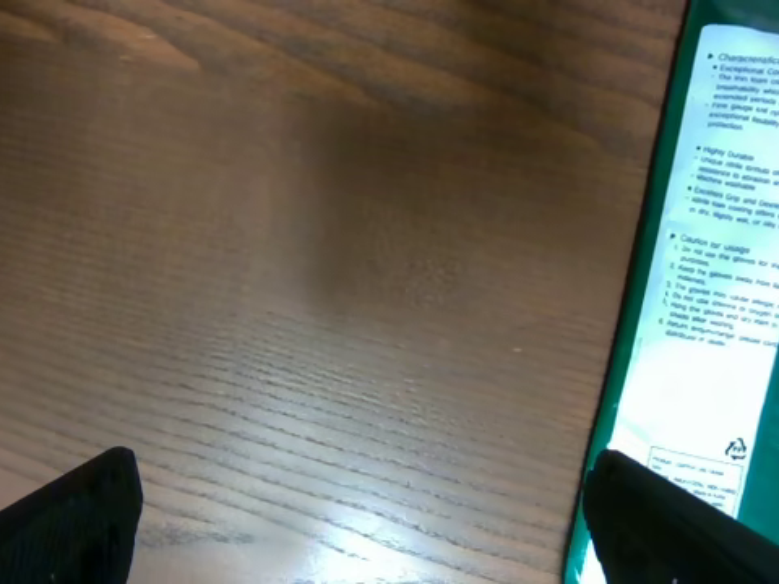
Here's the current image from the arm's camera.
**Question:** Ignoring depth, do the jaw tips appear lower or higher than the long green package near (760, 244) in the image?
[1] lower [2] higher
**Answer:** [1]

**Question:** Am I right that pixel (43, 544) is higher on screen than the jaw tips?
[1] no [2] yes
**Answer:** [1]

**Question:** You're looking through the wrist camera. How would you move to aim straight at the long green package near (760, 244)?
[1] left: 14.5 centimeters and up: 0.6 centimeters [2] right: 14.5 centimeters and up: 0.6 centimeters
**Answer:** [2]

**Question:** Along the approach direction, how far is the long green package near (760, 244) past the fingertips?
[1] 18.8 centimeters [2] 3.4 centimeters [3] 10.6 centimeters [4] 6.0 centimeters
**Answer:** [3]

